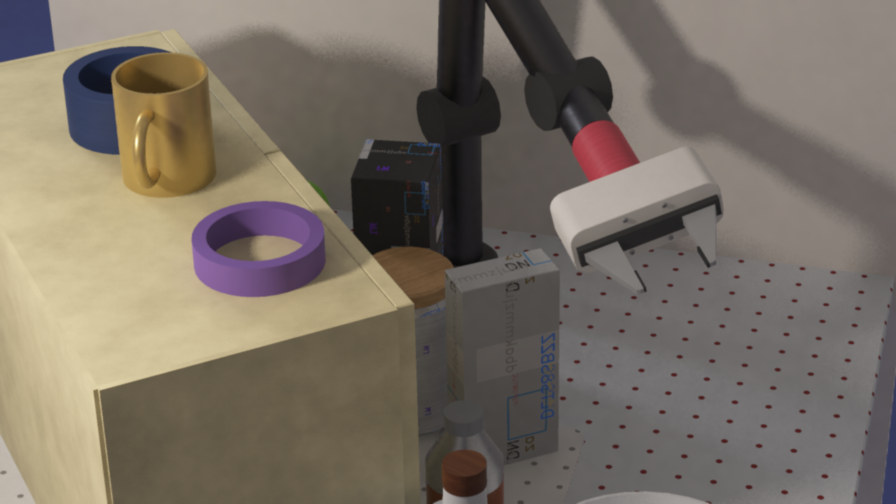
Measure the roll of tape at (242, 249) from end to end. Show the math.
Actual size ≈ 9.5 cm
Opposite edges: (192, 254), (324, 243)
Size in pixels = √((324 − 192)² + (254 − 243)²) = 132 px
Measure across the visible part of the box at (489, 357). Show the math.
Actual size ≈ 9.2 cm
Opposite edges: (446, 358), (558, 356)
Size in pixels = √((558 − 446)² + (358 − 356)²) = 112 px
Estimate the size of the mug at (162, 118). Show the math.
Actual size ≈ 11.5 cm
Opposite edges: (157, 53), (170, 197)
Size in pixels = √((170 − 157)² + (197 − 53)²) = 145 px
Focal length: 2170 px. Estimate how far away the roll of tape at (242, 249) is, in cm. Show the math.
Distance from the camera = focal length × actual size / size in pixels = 2170 × 9.5 / 132 = 156.2 cm
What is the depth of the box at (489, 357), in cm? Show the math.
Distance from the camera = focal length × actual size / size in pixels = 2170 × 9.2 / 112 = 178.2 cm
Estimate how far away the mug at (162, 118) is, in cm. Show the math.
Distance from the camera = focal length × actual size / size in pixels = 2170 × 11.5 / 145 = 172.1 cm
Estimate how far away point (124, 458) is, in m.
1.497
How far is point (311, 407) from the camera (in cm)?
154.8
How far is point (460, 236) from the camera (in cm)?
202.1
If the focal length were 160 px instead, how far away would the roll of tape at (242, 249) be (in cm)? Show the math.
Distance from the camera = focal length × actual size / size in pixels = 160 × 9.5 / 132 = 11.5 cm
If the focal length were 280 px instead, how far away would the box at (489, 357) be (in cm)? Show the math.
Distance from the camera = focal length × actual size / size in pixels = 280 × 9.2 / 112 = 23.0 cm
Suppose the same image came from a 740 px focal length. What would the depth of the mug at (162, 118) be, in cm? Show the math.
Distance from the camera = focal length × actual size / size in pixels = 740 × 11.5 / 145 = 58.7 cm
